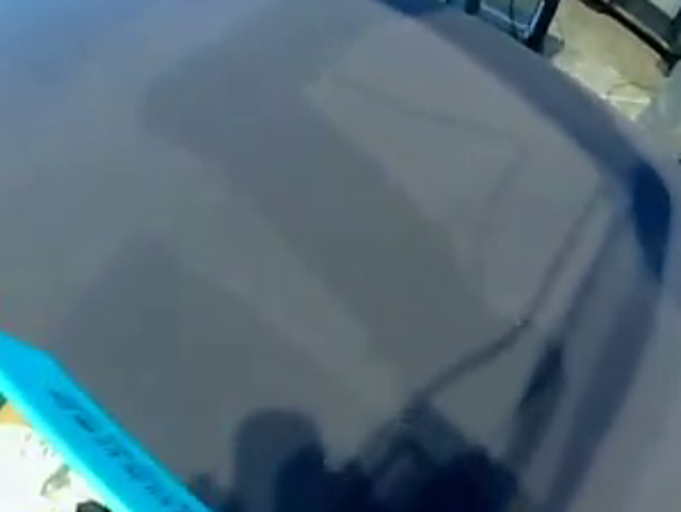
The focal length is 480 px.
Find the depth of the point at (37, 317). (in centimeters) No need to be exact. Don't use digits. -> Thirty-eight centimetres.
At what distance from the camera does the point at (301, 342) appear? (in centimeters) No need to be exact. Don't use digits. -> Thirty-nine centimetres.
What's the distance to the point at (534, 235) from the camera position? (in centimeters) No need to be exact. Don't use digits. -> Forty-five centimetres.
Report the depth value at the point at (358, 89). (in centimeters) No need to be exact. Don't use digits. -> Fifty-one centimetres.
